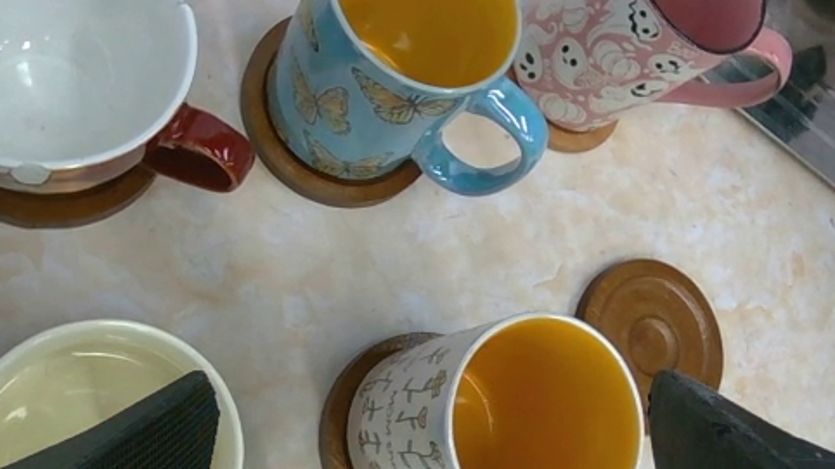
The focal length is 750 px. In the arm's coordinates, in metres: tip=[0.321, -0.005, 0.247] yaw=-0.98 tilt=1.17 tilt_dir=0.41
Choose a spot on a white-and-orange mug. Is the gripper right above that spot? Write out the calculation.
White-and-orange mug: at (517, 424)
Spot straight below the gripper: (243, 452)
Offset right in the image ~ 0.125 m
Offset up in the image ~ 0.014 m
Image right, in the arm's axes = (cos(yaw), sin(yaw)) = (cos(-0.98), sin(-0.98)) = (0.557, -0.830)
Image up, in the arm's axes = (-sin(yaw), cos(yaw)) = (0.830, 0.557)
Move = offset right * image right + offset up * image up = 0.125 * (0.557, -0.830) + 0.014 * (0.830, 0.557) = (0.081, -0.096) m
New position = tip + move = (0.321, -0.005) + (0.081, -0.096) = (0.402, -0.101) m
Distance to move = sqrt(0.081**2 + (-0.096)**2) = 0.126 m
Lined up (within 0.02 m)? 0.126 >= 0.02, so no
